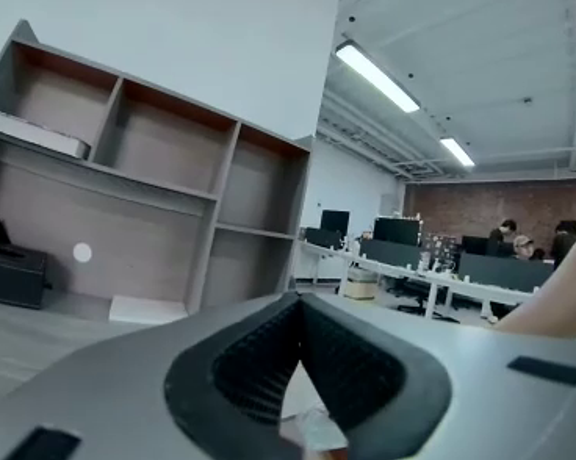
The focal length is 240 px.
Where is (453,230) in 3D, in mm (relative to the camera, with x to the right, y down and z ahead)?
(3564, 159, 4544)

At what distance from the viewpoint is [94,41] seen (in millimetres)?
414

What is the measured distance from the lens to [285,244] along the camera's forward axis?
754 millimetres

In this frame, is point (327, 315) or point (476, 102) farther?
point (476, 102)

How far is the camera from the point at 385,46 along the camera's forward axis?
179.2 centimetres

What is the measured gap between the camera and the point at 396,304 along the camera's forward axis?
4.027 metres

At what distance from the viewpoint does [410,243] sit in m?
2.577

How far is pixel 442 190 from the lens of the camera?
4.750 metres

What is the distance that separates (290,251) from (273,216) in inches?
5.95

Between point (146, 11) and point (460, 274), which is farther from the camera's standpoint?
point (460, 274)

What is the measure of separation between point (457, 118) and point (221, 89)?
358.5 centimetres

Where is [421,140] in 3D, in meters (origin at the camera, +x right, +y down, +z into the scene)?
(2.438, -1.540, 3.666)

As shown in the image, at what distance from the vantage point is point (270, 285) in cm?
79.7

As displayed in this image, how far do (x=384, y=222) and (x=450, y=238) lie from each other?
0.847 m

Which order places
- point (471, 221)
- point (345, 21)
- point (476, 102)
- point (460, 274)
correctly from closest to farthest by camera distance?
1. point (345, 21)
2. point (460, 274)
3. point (476, 102)
4. point (471, 221)

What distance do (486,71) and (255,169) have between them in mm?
2784

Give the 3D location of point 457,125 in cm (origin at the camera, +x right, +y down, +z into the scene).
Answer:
(265.9, -149.8, 290.5)

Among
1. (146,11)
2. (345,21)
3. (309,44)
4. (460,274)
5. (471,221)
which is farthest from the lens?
(471,221)

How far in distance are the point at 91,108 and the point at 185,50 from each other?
1.081 ft

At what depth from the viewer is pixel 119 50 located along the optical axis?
46.0cm

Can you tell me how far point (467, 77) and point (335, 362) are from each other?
3145 mm

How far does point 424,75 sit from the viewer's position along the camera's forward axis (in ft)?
6.805

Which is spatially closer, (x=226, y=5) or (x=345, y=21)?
(x=226, y=5)
